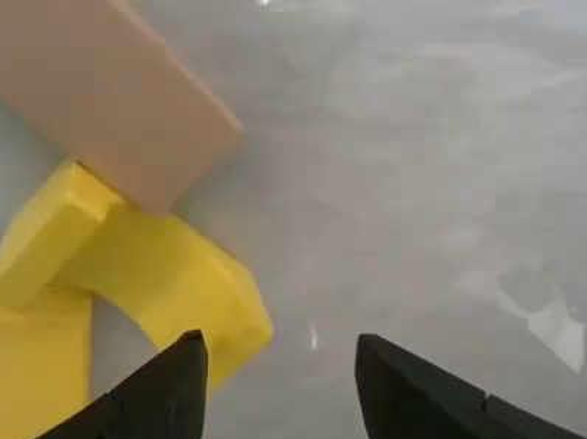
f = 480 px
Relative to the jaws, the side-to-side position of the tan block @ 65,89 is 4.4 cm to the left.
